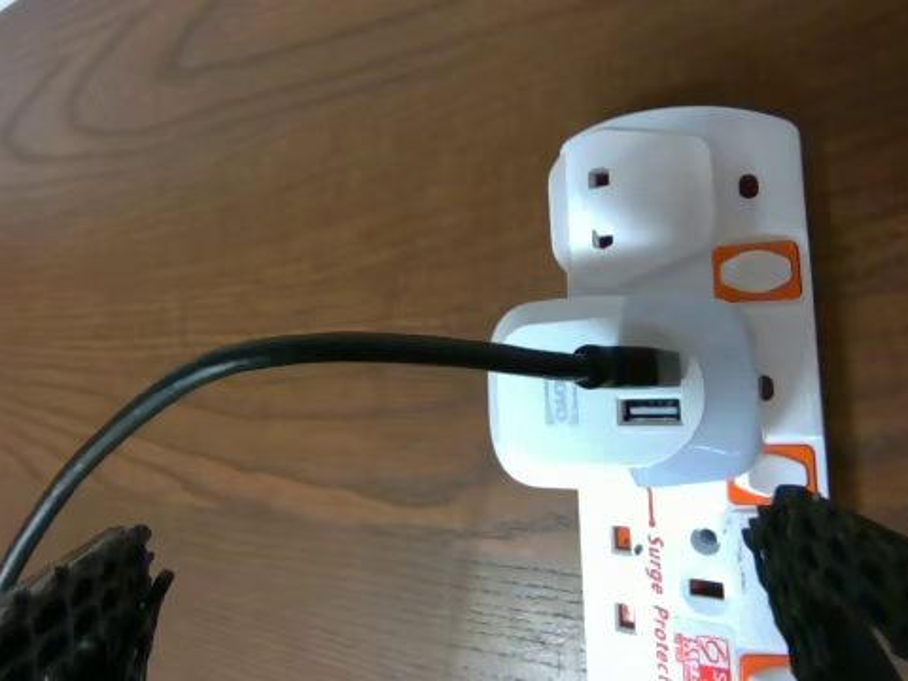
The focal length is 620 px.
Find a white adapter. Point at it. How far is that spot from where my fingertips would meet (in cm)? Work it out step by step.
Where the fingertips would meet: pixel (429, 563), depth ≈ 9.5 cm
White adapter: pixel (678, 209), depth ≈ 17.0 cm
Forward = object depth − fingertip depth = 17.0 − 9.5 = 7.5 cm
Right of the fingertips ≈ 6.9 cm
Down from the fingertips ≈ -7.1 cm
Straight-line distance = √(forward² + right² + down²) = √(7.5² + 6.9² + (-7.1)²) = 12.4 cm
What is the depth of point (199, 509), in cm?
31.5
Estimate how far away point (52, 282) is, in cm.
40.1
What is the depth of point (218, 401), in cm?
31.0
